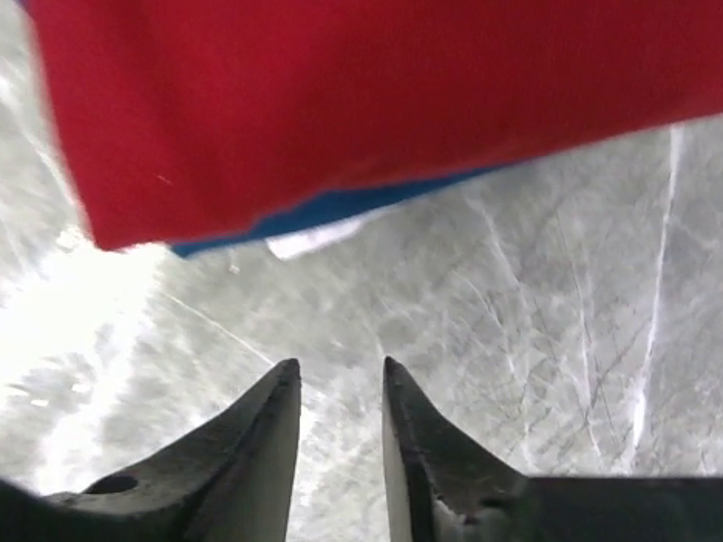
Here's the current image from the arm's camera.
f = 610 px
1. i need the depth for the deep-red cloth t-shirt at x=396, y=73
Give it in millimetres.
about 110 millimeters
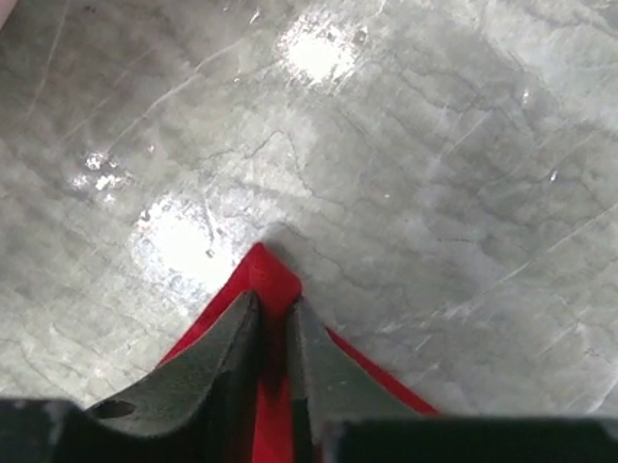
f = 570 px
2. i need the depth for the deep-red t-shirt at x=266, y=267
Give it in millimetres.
about 154 millimeters
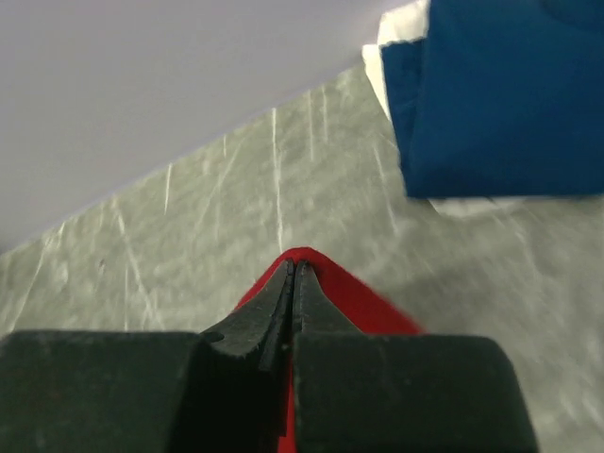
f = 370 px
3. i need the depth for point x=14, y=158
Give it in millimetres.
about 387 millimeters
